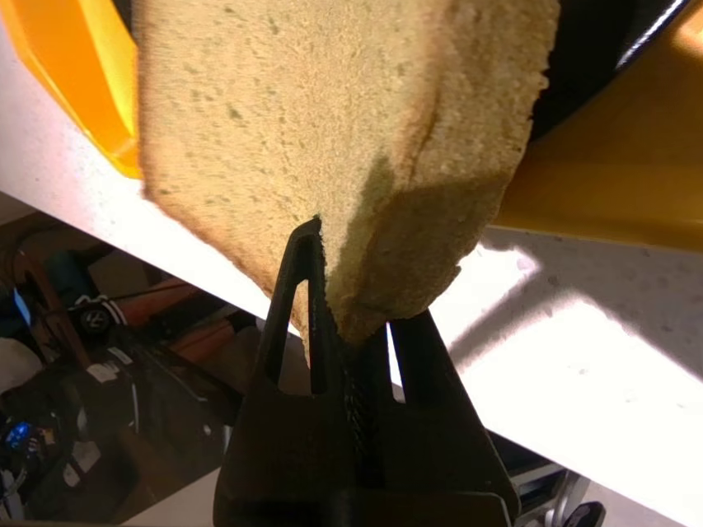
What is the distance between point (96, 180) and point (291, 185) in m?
0.253

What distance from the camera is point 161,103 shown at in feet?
0.546

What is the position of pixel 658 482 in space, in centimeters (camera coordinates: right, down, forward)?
(7.8, 5.6, 14.6)

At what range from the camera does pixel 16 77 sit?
14.77 inches

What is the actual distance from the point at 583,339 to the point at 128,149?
0.230 metres

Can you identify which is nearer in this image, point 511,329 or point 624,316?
point 624,316

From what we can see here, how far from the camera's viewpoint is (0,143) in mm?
492

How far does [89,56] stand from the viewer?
0.861 ft

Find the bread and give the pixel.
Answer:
(319, 108)

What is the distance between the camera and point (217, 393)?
575 mm

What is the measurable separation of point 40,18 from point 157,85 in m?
0.142

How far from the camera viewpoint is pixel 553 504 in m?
0.698

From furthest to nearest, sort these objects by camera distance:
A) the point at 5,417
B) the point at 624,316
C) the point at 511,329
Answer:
the point at 5,417 → the point at 511,329 → the point at 624,316

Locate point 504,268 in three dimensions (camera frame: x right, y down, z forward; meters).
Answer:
(0.042, 0.001, 0.155)

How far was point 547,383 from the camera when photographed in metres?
0.158

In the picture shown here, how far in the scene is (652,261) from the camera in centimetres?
12.6

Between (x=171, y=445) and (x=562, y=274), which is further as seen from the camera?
(x=171, y=445)

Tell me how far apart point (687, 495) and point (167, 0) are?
0.193 m
